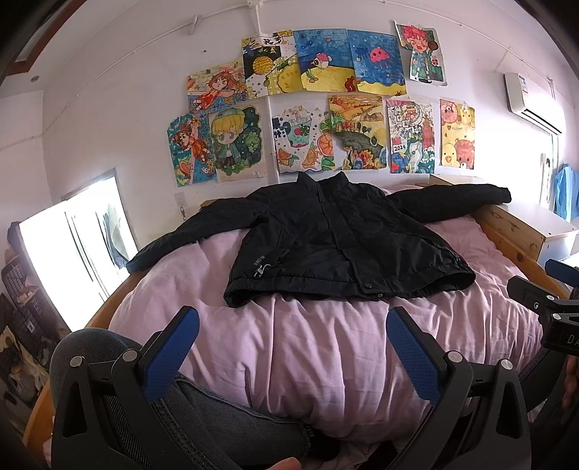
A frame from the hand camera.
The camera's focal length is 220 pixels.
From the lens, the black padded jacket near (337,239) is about 59 cm away.
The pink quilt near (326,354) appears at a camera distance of 26 cm.
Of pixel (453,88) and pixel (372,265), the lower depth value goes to pixel (372,265).
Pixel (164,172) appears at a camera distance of 102 cm.
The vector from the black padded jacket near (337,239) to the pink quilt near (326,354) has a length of 37 cm.
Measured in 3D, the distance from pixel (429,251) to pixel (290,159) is 76 cm.
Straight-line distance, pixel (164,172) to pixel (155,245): 67 cm.
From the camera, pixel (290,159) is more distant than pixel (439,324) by 69 cm.
